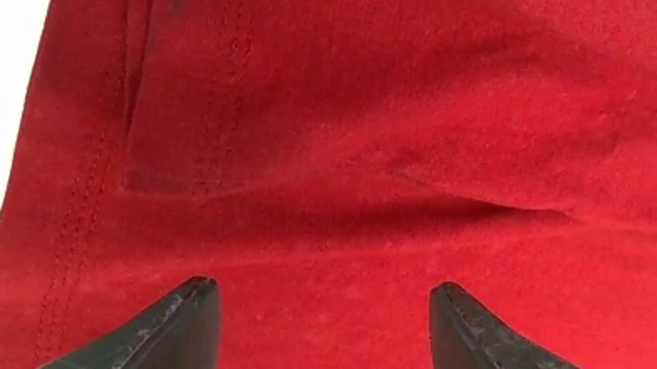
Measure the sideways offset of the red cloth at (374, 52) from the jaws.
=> 0.012 m right or so.
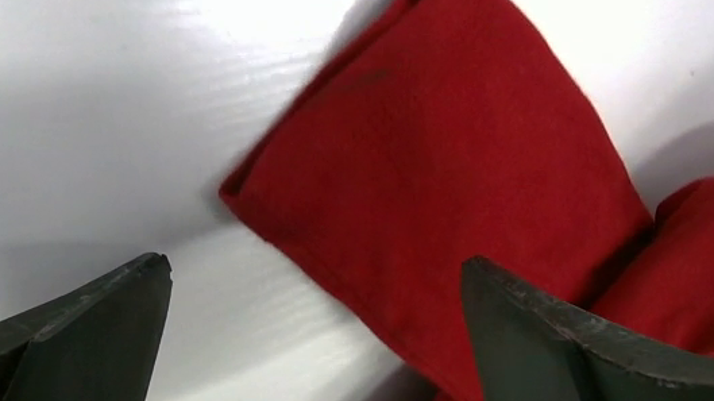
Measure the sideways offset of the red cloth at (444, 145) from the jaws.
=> 0.042 m right or so.
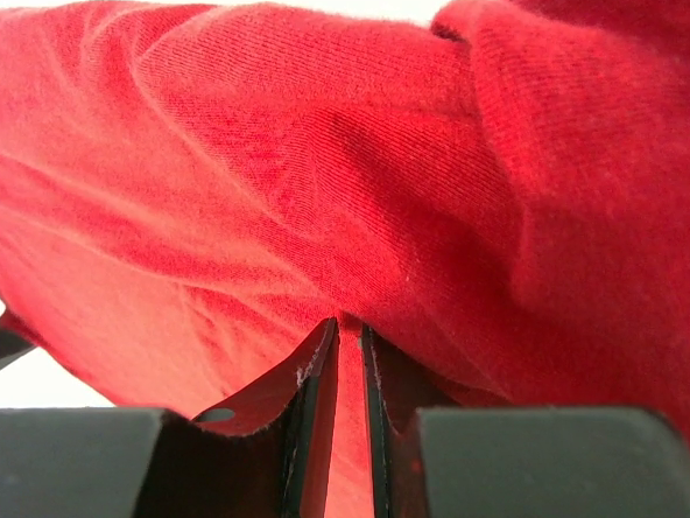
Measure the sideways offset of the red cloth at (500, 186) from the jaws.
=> 0.031 m right or so.
